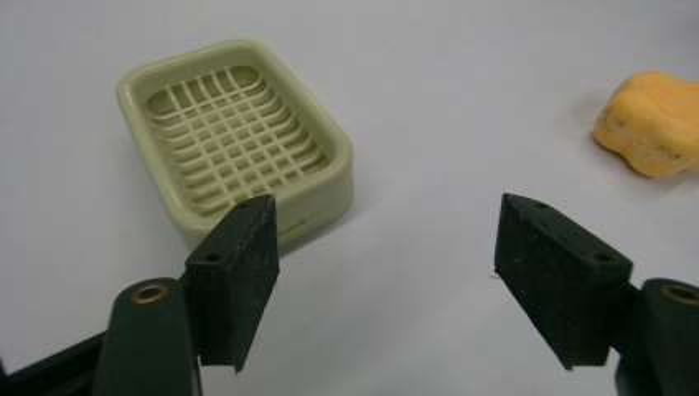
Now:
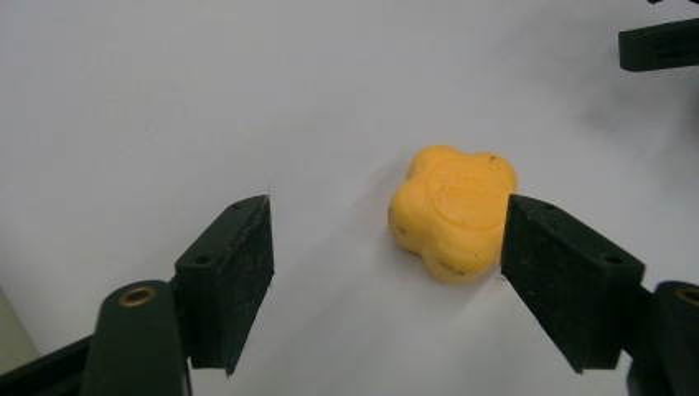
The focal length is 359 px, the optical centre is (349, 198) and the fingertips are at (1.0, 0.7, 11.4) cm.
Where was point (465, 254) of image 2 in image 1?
[686, 138]
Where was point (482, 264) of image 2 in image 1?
[698, 150]
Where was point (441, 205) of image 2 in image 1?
[663, 104]
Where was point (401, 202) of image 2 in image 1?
[624, 100]
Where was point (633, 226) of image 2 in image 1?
out of view
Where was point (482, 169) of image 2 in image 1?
[694, 89]
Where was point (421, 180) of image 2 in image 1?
[641, 88]
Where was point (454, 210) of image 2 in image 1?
[675, 107]
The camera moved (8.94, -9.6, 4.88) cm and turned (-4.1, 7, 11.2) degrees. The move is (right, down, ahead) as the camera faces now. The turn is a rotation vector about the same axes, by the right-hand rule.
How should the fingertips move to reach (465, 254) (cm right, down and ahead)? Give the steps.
Match in image 1: (686, 138)
Lens distortion: small
Without the rotation = (686, 138) rotated by (4.1, -7, -11.2) degrees = (599, 63)
Shift in y = 63 - 254 = -191 px
Pixels from centre = 63 - 198 = -135 px
Depth = (focal length × move down - pixels from centre × move ahead) / shift = (359 × (-9.6) - (-135) × 4.88) / (-191) = (-3446.4 - (-658.8)) / (-191) = -2787.6 / (-191) = 14.6 cm
Right of the camera = (x - centre x) × depth / focal length = (465 - 349) × 14.6 / 359 = 4.7 cm
Down from the camera = (y - centre y) × depth / focal length = (254 - 198) × 14.6 / 359 = 2.3 cm
From the fingertips = (right, down, depth) - fingertips = (4.7, 2.3, 14.6) - (1.0, 0.7, 11.4) = (3.7, 1.6, 3.2) cm
Between the fingers? no
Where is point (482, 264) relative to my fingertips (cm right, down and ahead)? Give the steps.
Match in image 1: (698, 150)
Lens distortion: small
Without the rotation = (698, 150) rotated by (4.1, -7, -11.2) degrees = (610, 72)
Shift in y = 72 - 264 = -192 px
Pixels from centre = 72 - 198 = -126 px
Depth = (focal length × move down - pixels from centre × move ahead) / shift = (359 × (-9.6) - (-126) × 4.88) / (-192) = (-3446.4 - (-614.88)) / (-192) = -2831.52 / (-192) = 14.7 cm
Right of the camera = (x - centre x) × depth / focal length = (482 - 349) × 14.7 / 359 = 5.4 cm
Down from the camera = (y - centre y) × depth / focal length = (264 - 198) × 14.7 / 359 = 2.7 cm
From the fingertips = (right, down, depth) - fingertips = (5.4, 2.7, 14.7) - (1.0, 0.7, 11.4) = (4.4, 2.0, 3.3) cm
Between the fingers? no
